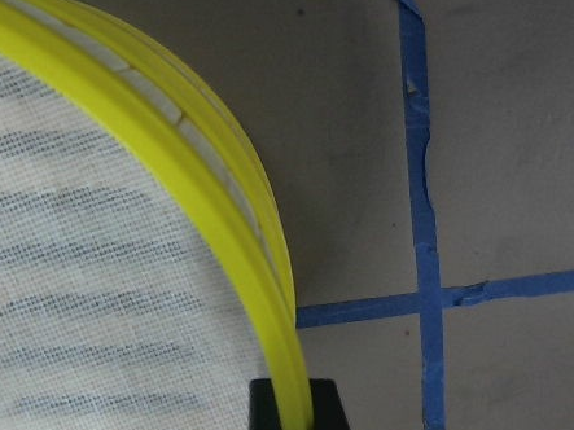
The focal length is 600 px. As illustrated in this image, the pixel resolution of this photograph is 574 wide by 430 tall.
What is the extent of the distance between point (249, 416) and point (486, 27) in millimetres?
179

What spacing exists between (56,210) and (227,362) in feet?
0.197

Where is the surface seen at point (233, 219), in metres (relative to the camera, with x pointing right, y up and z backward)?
(-0.011, -0.001, -0.123)

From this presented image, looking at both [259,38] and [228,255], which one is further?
[259,38]

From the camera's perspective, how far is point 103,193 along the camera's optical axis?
0.491 feet

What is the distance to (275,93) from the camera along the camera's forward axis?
23.9 cm

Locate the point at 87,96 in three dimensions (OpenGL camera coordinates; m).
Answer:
(-0.038, 0.022, -0.111)

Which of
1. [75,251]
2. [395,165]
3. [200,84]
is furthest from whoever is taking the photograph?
[395,165]

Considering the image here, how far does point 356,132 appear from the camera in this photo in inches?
9.70

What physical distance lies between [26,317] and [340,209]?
136 millimetres

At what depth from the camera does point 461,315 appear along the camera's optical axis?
0.273 m

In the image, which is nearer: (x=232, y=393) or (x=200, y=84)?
(x=232, y=393)

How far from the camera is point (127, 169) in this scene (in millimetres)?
148

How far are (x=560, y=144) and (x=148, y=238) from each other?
184 mm

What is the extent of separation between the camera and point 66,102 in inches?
5.55

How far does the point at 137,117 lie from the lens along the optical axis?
11.4 cm

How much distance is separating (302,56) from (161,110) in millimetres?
125

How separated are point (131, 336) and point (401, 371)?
0.501 feet

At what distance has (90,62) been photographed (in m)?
0.113

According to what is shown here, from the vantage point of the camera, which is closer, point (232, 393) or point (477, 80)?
point (232, 393)

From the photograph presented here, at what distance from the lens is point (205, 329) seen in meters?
0.160

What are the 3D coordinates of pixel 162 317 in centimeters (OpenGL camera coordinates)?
(-3.3, -2.8, -16.0)

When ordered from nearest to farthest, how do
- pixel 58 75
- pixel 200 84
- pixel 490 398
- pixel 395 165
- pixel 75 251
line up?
pixel 58 75 → pixel 75 251 → pixel 200 84 → pixel 395 165 → pixel 490 398
